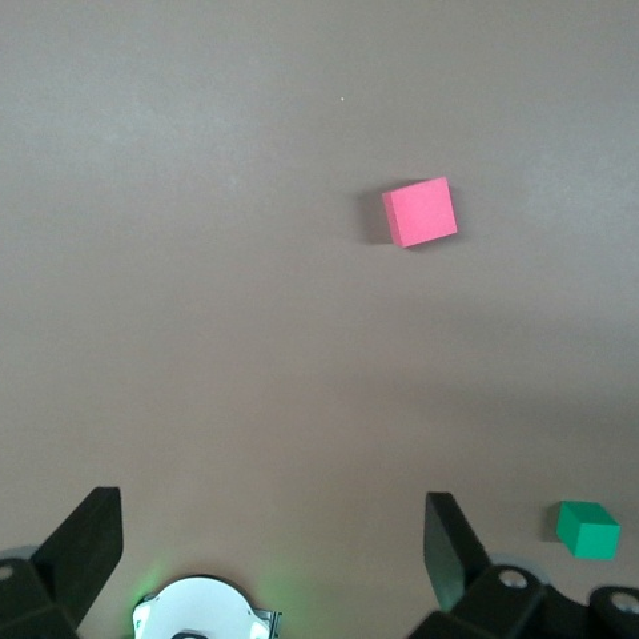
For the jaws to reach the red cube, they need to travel 129 millimetres right, 144 millimetres up and 387 millimetres forward.
